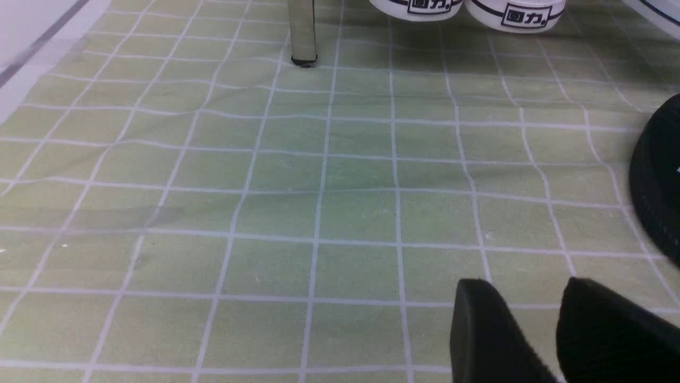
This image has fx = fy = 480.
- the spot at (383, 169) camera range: 12.7 inches
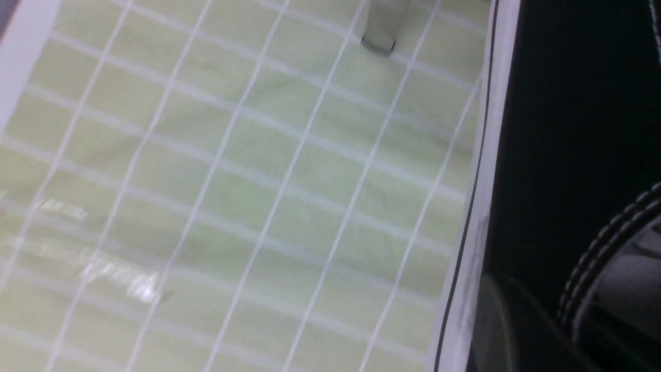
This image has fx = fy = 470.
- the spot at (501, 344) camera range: 3.6 inches
